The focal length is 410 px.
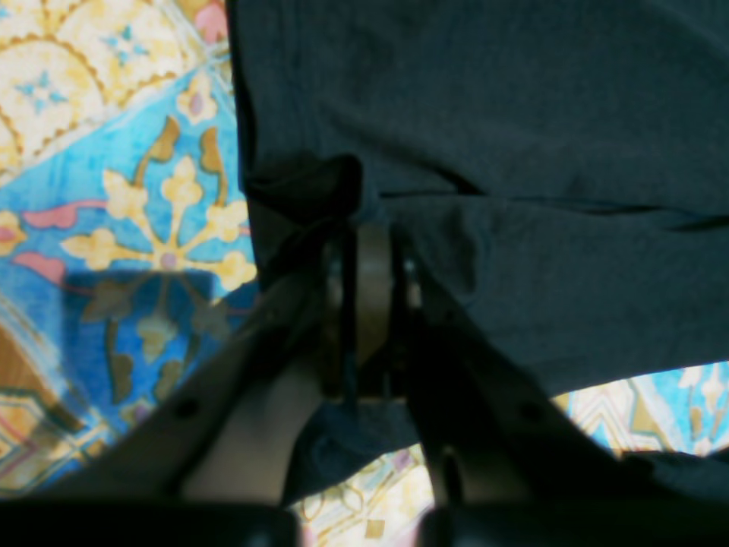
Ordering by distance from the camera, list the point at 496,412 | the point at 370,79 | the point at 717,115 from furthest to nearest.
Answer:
1. the point at 717,115
2. the point at 370,79
3. the point at 496,412

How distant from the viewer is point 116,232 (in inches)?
5.15

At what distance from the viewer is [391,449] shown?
152mm

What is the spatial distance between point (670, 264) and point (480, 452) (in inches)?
6.36

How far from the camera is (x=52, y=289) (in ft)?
0.416

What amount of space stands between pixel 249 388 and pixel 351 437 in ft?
0.272

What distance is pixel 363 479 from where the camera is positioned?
15.4 cm

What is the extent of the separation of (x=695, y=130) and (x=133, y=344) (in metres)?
0.248

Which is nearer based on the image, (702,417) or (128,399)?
(128,399)

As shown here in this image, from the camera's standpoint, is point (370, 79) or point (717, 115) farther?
point (717, 115)

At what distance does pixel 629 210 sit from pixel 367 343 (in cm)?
14.3

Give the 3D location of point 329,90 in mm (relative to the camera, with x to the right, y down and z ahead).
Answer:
(-12, -65, 146)

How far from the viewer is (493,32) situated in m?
0.162

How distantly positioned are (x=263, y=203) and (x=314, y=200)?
0.018 meters

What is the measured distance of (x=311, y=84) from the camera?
0.145 meters

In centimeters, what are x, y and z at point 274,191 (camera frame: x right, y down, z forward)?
(-3.0, -2.8, 14.0)

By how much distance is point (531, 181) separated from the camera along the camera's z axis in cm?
15.9

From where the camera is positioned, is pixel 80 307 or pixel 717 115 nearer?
pixel 80 307

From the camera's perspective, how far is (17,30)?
12.2cm

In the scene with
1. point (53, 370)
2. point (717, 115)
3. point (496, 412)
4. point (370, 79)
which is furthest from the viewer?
point (717, 115)

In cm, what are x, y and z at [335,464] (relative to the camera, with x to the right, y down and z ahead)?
(-1.0, 6.6, 14.1)

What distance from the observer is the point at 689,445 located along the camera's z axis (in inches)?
7.62

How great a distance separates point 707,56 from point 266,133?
0.663 feet
